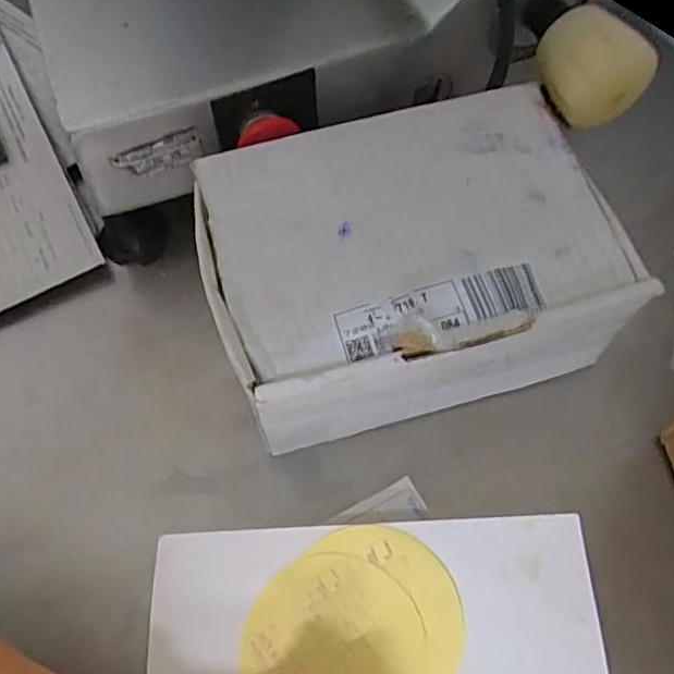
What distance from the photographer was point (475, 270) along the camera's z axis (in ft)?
0.966

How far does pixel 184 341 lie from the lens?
374 millimetres

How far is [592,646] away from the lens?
0.909 feet

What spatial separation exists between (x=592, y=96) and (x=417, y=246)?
0.414 ft

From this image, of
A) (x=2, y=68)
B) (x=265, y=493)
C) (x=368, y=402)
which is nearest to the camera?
(x=368, y=402)

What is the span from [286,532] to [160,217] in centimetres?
21.3

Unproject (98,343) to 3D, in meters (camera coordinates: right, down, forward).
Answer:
(-0.150, 0.004, 0.380)

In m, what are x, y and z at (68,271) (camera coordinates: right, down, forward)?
(-0.170, -0.041, 0.383)

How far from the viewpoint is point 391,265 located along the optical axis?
294 millimetres

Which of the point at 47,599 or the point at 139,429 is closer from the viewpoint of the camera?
the point at 47,599

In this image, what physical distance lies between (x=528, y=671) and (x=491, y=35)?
1.102ft

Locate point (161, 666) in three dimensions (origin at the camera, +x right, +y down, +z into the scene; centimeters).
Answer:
(-8.2, 15.5, 28.3)

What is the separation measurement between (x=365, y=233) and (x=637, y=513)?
0.684ft

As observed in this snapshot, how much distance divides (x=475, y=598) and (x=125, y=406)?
220mm

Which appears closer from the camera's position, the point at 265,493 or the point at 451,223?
the point at 451,223

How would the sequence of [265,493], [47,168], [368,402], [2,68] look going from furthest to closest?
[2,68] → [47,168] → [265,493] → [368,402]

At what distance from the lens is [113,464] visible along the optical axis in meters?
0.346

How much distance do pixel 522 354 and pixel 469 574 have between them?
0.359ft

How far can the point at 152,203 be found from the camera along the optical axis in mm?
377

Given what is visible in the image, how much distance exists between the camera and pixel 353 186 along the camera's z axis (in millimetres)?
311

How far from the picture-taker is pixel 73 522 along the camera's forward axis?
1.088 feet

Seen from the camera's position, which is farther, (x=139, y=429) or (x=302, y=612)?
(x=139, y=429)

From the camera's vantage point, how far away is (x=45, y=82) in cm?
47.4
